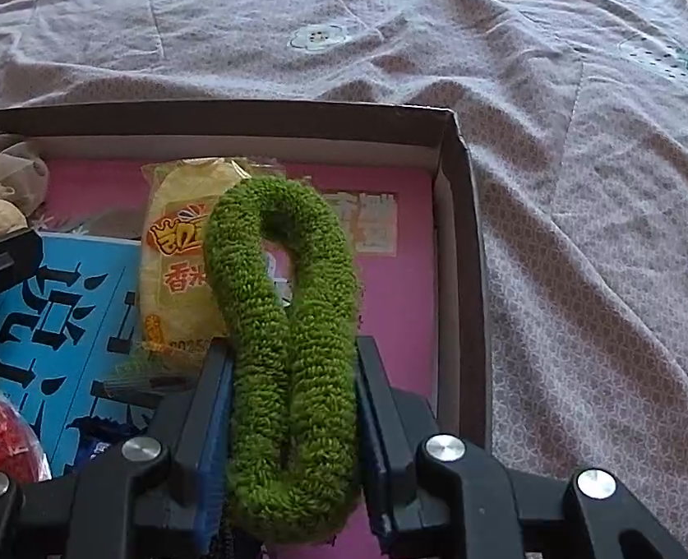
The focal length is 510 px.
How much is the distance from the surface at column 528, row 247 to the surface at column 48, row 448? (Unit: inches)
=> ~7.3 inches
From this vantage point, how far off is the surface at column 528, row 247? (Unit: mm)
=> ~186 millimeters
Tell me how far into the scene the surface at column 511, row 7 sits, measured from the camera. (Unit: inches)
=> ~11.7 inches
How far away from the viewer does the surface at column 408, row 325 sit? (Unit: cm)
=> ~16.8 centimeters
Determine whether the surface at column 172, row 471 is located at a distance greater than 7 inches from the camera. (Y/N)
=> N
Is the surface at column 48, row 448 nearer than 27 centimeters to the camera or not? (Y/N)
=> Y
